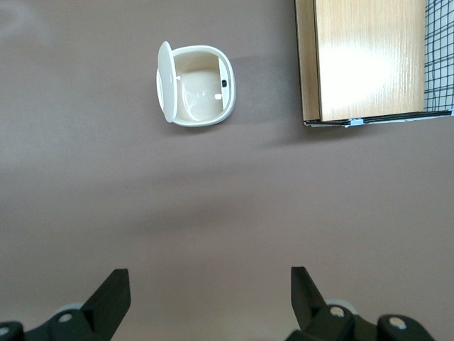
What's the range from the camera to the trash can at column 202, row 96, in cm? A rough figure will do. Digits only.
59

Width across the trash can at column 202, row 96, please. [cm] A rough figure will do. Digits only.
13

